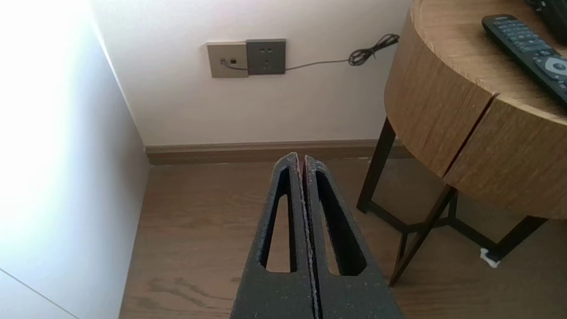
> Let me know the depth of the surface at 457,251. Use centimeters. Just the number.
91.8
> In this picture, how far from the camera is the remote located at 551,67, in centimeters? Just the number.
40.5
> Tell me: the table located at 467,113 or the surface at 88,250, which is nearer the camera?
table located at 467,113
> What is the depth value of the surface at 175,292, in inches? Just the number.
34.2
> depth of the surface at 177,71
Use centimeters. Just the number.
84.7
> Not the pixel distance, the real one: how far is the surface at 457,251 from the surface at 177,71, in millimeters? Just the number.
841
